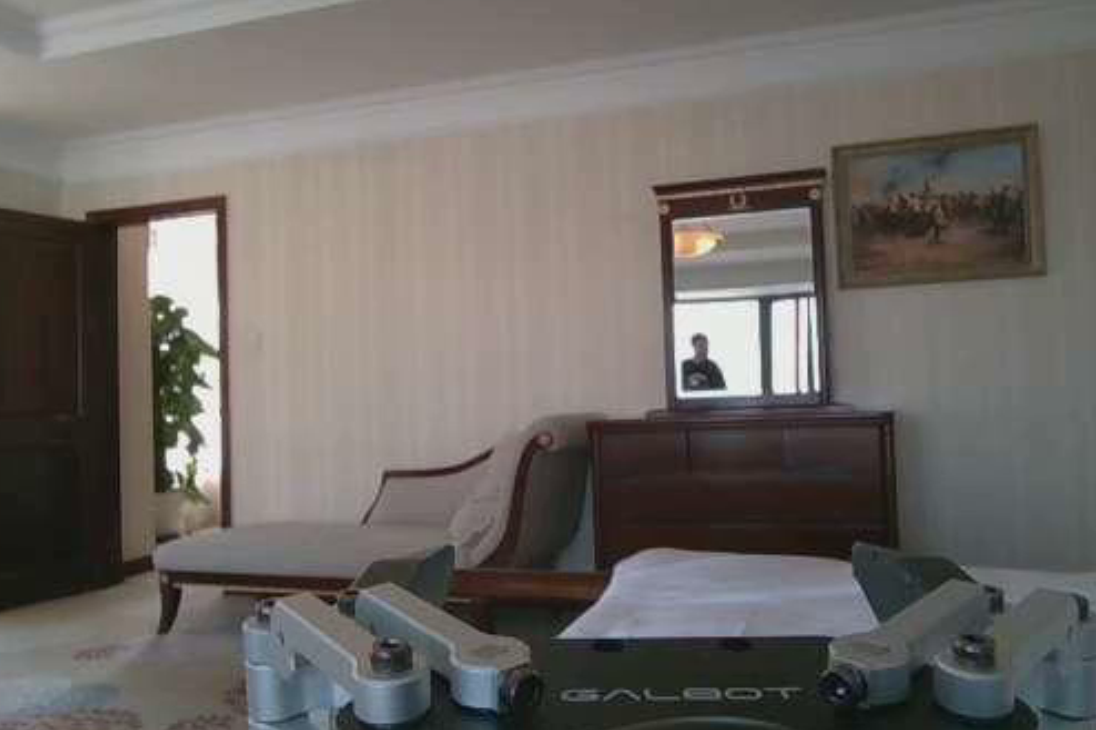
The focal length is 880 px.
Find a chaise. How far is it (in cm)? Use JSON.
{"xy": [506, 507], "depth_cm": 327.3}
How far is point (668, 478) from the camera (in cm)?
334.9
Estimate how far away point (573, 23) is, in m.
3.51
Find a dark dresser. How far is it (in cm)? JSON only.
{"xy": [759, 482], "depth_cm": 324.9}
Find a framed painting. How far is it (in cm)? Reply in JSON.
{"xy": [930, 207], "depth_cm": 354.3}
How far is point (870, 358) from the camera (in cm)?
360.5
